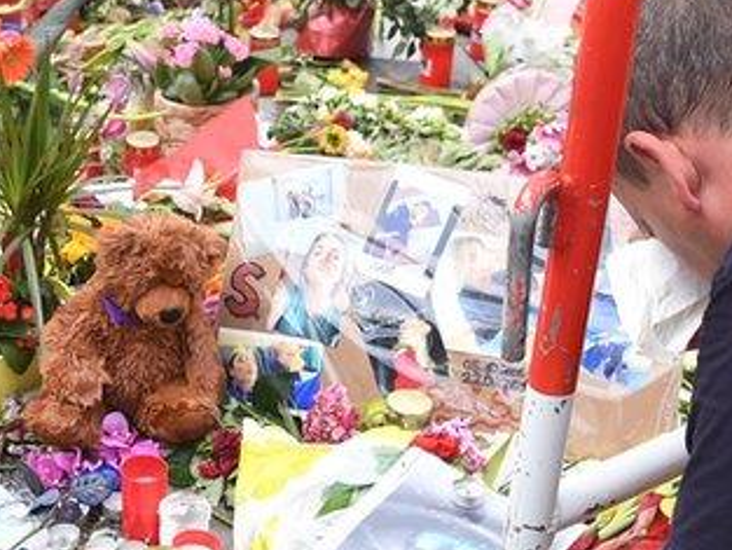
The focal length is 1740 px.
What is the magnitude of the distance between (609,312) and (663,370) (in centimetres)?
16

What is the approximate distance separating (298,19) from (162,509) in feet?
7.14

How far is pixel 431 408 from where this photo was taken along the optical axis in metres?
3.23

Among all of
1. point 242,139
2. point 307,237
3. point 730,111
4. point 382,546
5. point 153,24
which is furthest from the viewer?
point 153,24

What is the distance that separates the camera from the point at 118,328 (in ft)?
10.7

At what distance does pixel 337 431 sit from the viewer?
3.23 meters

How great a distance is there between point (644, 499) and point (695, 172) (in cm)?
117

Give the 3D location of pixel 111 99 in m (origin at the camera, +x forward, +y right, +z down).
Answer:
(4.31, -0.64, -0.44)

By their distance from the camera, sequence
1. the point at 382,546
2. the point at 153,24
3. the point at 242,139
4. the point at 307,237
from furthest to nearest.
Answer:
the point at 153,24, the point at 242,139, the point at 307,237, the point at 382,546

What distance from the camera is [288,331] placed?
342 centimetres

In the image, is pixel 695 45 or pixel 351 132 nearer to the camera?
pixel 695 45

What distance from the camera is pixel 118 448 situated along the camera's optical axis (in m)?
3.25

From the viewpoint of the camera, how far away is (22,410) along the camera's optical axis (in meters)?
3.40

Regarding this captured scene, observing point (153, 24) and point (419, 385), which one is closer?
point (419, 385)

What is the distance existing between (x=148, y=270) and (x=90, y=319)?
0.65 feet

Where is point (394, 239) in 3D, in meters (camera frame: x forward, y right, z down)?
(3.41, 0.05, -0.07)

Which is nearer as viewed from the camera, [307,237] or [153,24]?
[307,237]

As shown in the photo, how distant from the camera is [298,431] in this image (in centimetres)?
332

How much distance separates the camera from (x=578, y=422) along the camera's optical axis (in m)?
3.14

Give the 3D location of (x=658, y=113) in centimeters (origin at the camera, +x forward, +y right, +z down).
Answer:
(184, 31, -17)

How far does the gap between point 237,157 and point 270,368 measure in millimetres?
810

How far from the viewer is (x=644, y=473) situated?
207 centimetres

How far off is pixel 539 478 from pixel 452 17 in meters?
3.22
